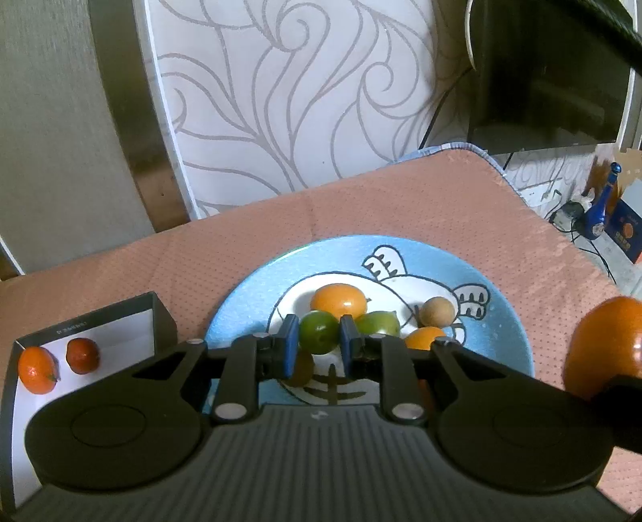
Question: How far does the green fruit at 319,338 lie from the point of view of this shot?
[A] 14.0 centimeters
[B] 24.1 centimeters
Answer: [A] 14.0 centimeters

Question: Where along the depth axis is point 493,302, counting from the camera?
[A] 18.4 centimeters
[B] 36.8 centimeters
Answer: [A] 18.4 centimeters

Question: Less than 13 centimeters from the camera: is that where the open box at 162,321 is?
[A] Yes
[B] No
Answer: [B] No

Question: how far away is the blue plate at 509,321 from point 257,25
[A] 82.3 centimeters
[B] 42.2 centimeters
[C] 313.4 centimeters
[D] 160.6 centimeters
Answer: [B] 42.2 centimeters

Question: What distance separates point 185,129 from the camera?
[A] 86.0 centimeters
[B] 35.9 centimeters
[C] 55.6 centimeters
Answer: [B] 35.9 centimeters

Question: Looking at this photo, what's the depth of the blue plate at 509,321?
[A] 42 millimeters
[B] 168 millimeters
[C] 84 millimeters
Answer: [B] 168 millimeters

